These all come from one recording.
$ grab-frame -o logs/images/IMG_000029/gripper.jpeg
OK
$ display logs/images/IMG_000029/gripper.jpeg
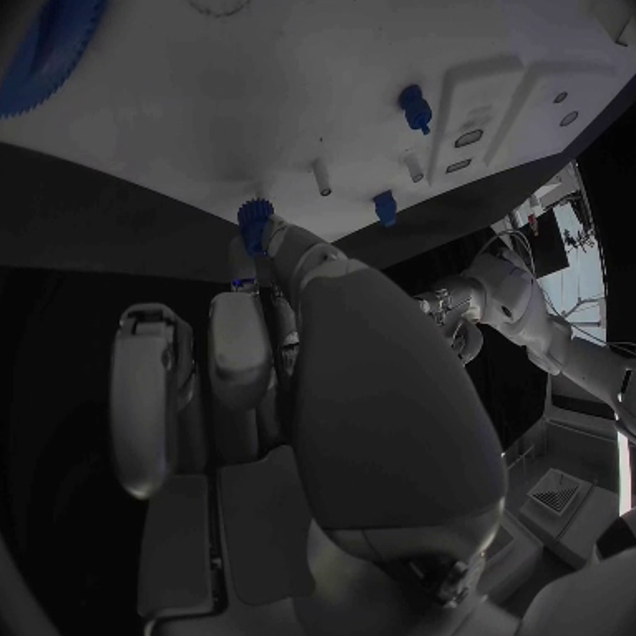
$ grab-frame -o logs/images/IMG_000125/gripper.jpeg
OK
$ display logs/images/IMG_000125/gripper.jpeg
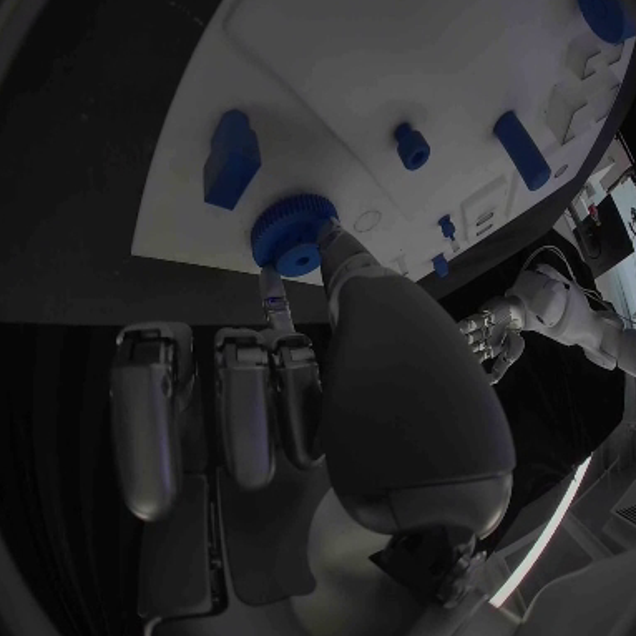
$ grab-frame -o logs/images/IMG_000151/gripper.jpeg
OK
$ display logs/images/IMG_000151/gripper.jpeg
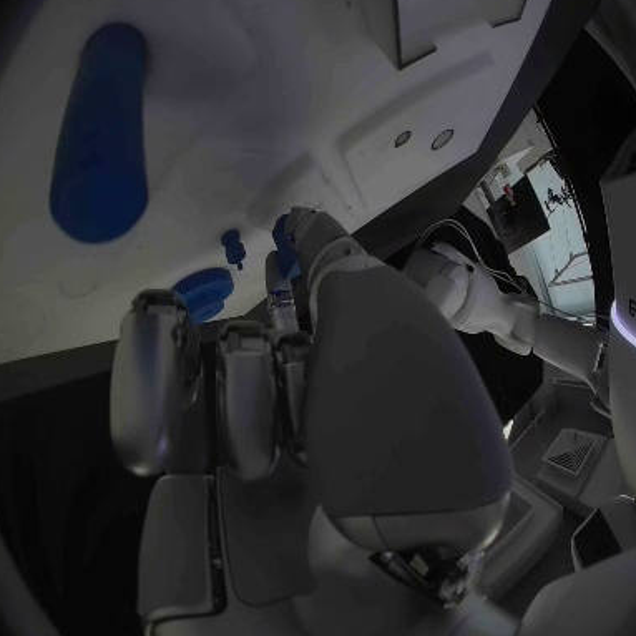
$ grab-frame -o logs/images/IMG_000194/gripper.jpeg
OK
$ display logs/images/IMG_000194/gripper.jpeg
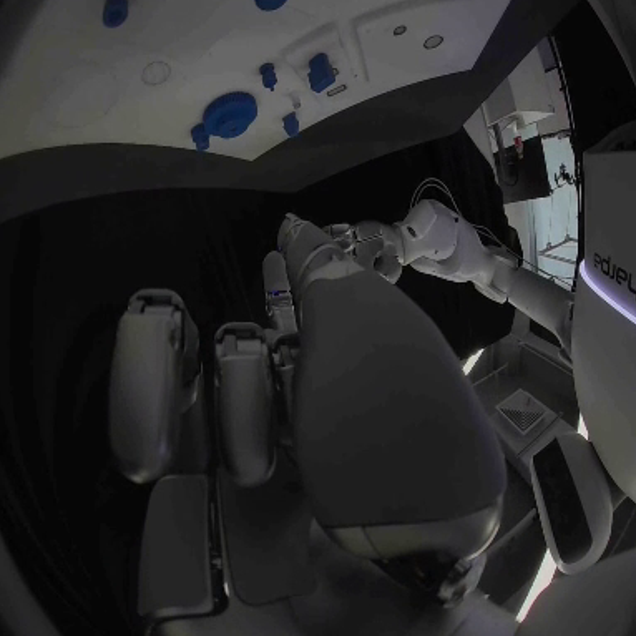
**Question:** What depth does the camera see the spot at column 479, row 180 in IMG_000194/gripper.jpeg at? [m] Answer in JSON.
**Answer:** {"answer_m": 1.060}

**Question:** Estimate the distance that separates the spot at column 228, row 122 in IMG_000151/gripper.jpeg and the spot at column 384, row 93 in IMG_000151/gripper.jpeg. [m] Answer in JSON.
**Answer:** {"answer_m": 0.080}

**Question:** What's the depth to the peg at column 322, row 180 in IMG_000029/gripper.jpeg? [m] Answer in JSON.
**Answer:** {"answer_m": 0.127}

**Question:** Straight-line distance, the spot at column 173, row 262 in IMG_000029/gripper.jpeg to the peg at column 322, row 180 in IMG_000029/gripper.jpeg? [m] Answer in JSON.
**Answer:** {"answer_m": 0.151}

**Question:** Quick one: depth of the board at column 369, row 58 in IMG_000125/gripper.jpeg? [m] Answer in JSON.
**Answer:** {"answer_m": 0.053}

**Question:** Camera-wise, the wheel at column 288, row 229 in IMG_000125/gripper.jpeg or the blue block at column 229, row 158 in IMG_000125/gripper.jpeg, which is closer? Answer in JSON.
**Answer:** {"answer": "blue block"}

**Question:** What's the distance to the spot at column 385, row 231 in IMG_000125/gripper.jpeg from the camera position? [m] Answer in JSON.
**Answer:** {"answer_m": 0.188}

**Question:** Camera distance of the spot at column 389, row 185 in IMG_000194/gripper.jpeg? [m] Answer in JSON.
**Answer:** {"answer_m": 0.988}

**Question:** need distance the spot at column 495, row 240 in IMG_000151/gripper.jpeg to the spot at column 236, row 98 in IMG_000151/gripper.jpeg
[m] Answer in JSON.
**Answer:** {"answer_m": 1.589}

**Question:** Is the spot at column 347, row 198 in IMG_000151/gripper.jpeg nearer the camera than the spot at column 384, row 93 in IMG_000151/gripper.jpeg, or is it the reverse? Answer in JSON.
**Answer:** {"answer": "spot at column 384, row 93 in IMG_000151/gripper.jpeg"}

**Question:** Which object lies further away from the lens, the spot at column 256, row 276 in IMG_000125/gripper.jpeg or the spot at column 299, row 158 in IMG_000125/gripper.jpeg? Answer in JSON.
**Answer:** {"answer": "spot at column 256, row 276 in IMG_000125/gripper.jpeg"}

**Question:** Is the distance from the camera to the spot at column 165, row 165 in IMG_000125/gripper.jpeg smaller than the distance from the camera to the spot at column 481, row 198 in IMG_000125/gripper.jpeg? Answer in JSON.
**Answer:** {"answer": true}

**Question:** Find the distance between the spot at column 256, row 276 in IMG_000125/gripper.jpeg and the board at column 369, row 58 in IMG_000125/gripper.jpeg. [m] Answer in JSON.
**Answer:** {"answer_m": 0.157}

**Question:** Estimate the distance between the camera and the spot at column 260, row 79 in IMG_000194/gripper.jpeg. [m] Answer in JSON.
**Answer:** {"answer_m": 0.166}

